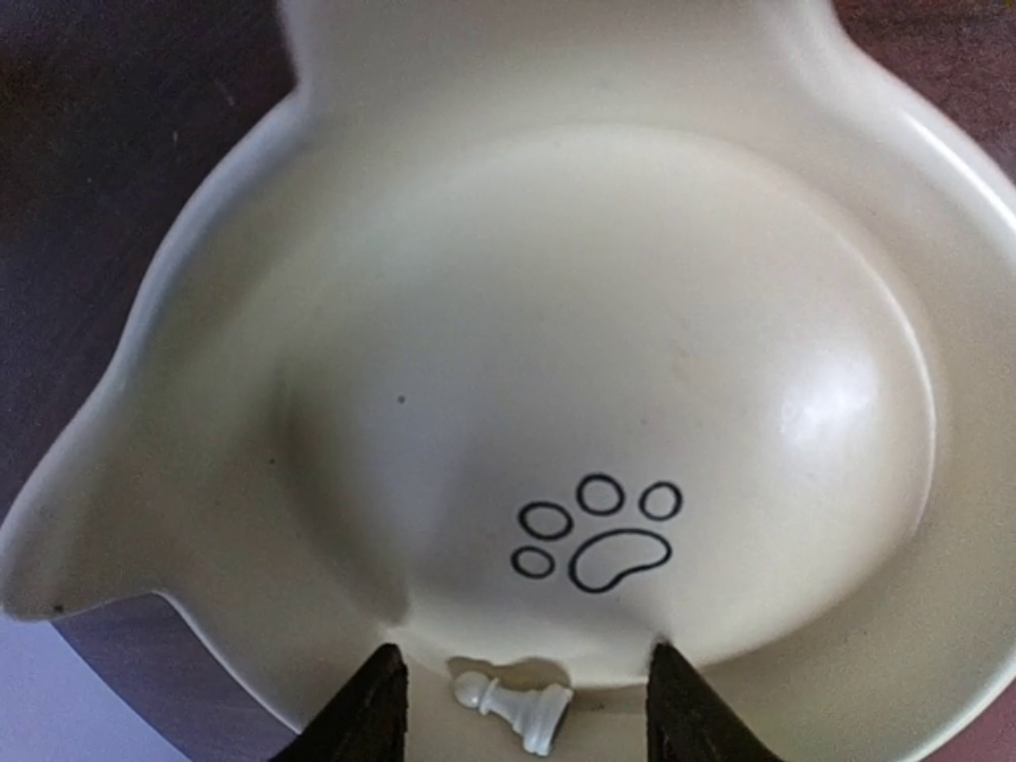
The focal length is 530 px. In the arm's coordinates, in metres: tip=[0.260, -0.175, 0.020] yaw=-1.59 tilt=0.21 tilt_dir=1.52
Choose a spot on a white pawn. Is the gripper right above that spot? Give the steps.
White pawn: at (534, 713)
Going straight down, the gripper lands at: (533, 655)
Gap right in the picture ≈ 0.002 m
Gap up in the picture ≈ -0.012 m
Picture right, in the arm's axes = (cos(yaw), sin(yaw)) = (cos(-1.59), sin(-1.59)) = (-0.019, -1.000)
Picture up, in the arm's axes = (-sin(yaw), cos(yaw)) = (1.000, -0.019)
Move = gap right × picture right + gap up × picture up = 0.002 × (-0.019, -1.000) + (-0.012) × (1.000, -0.019) = (-0.012, -0.002) m
New position = tip + move = (0.260, -0.175) + (-0.012, -0.002) = (0.248, -0.177) m
Length of the move = √((-0.012)² + (-0.002)²) = 0.012 m
Lined up (within 0.02 m)? 0.012 < 0.02, so yes
